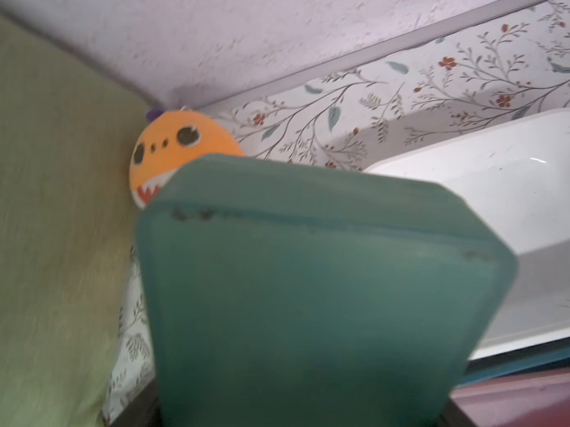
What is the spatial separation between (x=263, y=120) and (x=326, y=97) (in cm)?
8.2

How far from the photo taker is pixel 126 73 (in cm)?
33.0

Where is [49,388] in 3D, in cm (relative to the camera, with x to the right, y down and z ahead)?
(-18.8, 13.2, 22.8)

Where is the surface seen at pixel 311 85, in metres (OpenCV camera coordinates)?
(0.033, -0.149, 0.348)

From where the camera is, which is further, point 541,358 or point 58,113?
point 58,113

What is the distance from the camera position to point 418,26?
351 mm

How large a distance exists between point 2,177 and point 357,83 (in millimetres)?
338

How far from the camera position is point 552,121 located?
225 millimetres

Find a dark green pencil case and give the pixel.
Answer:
(318, 294)

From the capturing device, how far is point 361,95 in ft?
1.09

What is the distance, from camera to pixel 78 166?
0.823ft

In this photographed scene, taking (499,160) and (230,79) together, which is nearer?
(499,160)

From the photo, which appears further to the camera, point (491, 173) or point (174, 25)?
point (174, 25)

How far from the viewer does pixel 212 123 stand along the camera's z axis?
27.3 cm

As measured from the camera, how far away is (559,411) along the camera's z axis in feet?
0.69

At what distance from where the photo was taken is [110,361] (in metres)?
0.30

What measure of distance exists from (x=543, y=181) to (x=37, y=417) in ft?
1.60

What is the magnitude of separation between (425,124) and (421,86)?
0.154 feet
